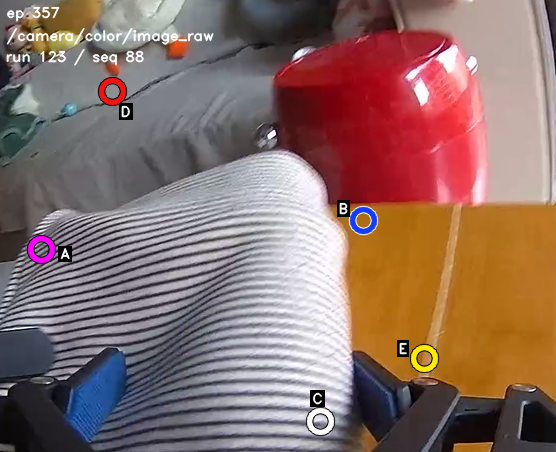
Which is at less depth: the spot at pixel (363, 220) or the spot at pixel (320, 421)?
I'd say the spot at pixel (320, 421).

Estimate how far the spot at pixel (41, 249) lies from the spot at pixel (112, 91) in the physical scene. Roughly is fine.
Somewhere around 63 inches.

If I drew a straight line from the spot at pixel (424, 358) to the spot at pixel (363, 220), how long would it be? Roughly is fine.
I'd say 4 inches.

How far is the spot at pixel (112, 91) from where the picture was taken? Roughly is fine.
Close to 63 inches.

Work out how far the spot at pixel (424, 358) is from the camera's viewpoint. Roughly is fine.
7 inches or so.

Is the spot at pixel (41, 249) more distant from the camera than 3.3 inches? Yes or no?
Yes.

